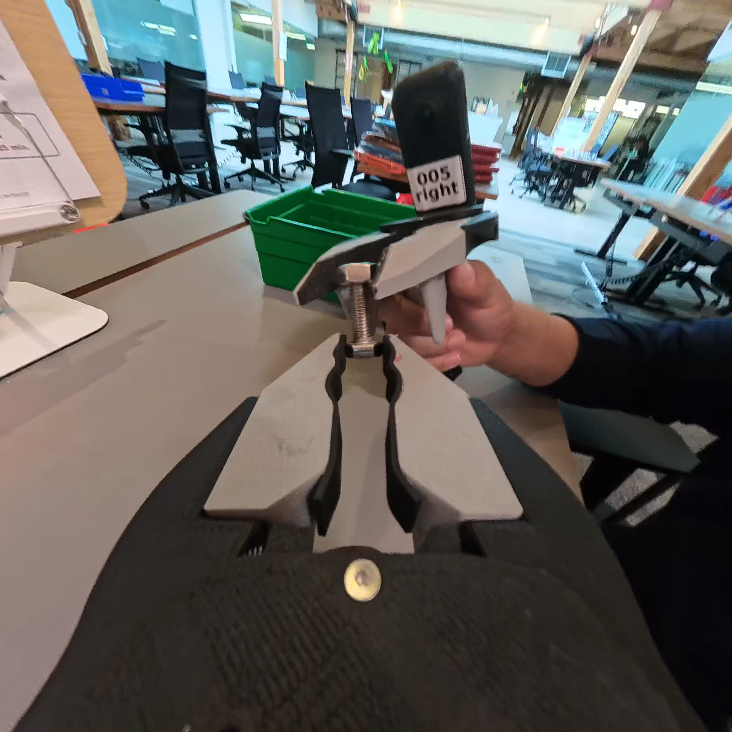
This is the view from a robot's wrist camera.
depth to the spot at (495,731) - 3.7 centimetres
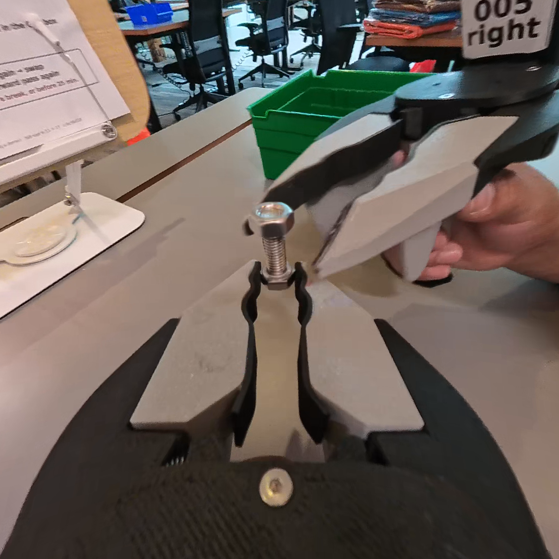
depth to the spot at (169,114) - 317.6 centimetres
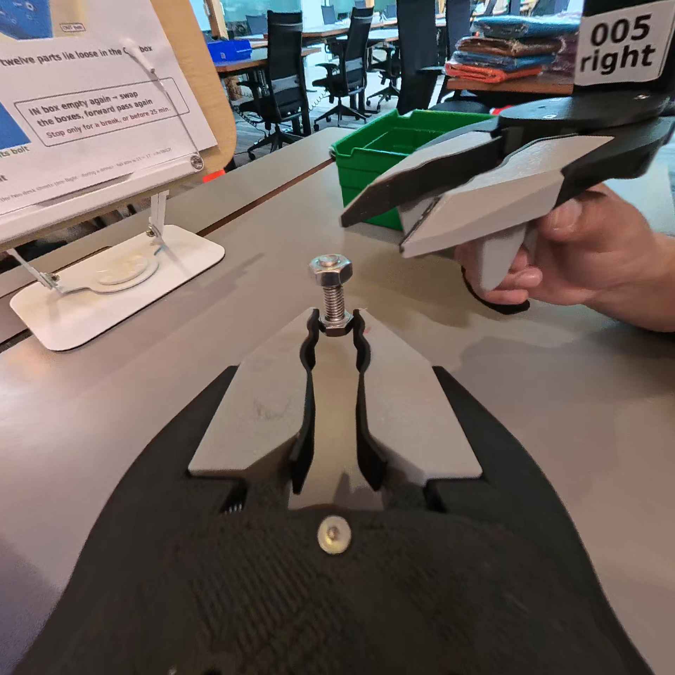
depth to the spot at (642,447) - 20.4 centimetres
